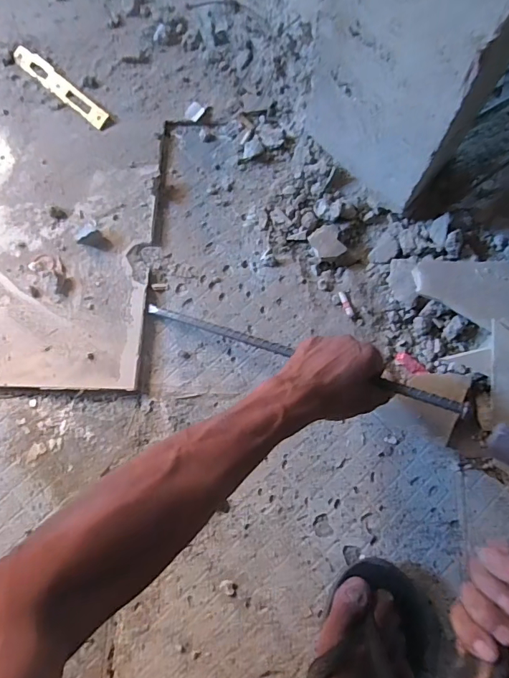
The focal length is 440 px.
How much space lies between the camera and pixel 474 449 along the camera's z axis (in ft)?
1.726

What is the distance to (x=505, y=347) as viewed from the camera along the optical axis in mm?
489

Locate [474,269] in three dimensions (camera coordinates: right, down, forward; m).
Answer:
(0.289, -0.091, 0.563)

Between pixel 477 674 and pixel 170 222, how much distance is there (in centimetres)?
56.9

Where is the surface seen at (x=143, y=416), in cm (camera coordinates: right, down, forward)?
(-13.8, 9.7, 55.6)

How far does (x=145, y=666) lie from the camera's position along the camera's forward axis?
1.620ft

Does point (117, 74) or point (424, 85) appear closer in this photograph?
point (424, 85)

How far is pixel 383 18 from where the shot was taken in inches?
15.25

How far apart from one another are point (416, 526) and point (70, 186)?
0.632m

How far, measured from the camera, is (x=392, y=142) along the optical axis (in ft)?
1.639

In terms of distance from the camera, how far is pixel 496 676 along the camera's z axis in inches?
12.40

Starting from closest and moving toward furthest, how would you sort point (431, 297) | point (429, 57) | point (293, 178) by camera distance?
point (429, 57) → point (431, 297) → point (293, 178)

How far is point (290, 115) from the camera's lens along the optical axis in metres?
0.618

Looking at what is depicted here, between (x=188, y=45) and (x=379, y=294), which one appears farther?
(x=188, y=45)

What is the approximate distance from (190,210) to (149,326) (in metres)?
0.174

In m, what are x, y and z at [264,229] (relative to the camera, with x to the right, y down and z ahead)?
(0.015, -0.150, 0.595)

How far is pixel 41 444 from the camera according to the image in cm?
55.4

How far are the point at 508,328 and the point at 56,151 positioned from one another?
64.2cm

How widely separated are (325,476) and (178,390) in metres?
0.208

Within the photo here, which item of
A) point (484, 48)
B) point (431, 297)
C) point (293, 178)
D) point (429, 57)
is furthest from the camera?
point (293, 178)

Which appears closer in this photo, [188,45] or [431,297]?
[431,297]

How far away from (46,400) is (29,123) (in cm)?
40.7

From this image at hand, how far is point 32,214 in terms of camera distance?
0.610 m
